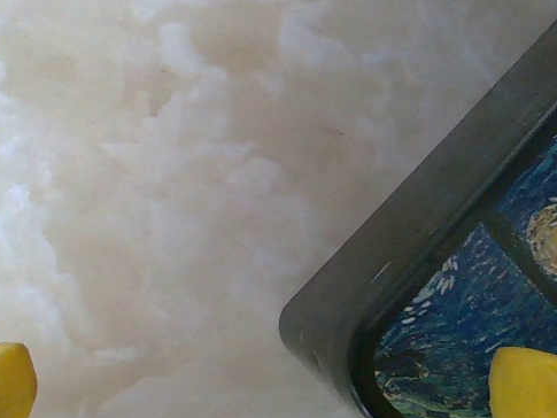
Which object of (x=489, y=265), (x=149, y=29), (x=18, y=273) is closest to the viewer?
(x=489, y=265)

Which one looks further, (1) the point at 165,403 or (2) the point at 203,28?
(2) the point at 203,28

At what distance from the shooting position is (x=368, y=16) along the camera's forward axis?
0.664 ft

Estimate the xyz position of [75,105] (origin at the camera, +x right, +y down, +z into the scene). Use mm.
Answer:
(-79, -41, 172)

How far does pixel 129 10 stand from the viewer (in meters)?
0.182

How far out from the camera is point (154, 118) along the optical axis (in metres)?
0.177

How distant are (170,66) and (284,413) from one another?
0.144 meters

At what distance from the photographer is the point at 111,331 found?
0.533 feet

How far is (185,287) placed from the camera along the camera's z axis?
170mm

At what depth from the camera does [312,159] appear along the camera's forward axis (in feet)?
0.615

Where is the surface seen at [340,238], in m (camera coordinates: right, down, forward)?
(0.025, 0.012, 0.185)

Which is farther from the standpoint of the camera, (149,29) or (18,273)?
(149,29)

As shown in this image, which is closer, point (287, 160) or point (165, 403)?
point (165, 403)

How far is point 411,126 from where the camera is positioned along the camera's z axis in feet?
0.651

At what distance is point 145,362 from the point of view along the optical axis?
0.536ft

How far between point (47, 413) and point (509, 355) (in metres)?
0.148

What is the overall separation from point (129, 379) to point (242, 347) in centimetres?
4.3

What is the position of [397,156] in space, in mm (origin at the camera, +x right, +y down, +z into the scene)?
(51, -22, 195)

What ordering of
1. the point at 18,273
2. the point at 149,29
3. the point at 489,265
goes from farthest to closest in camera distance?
1. the point at 149,29
2. the point at 18,273
3. the point at 489,265

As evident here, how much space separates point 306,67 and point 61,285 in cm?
13.1

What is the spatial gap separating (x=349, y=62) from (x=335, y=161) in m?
0.045

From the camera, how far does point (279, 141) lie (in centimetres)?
18.6

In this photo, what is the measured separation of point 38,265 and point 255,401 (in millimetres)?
95
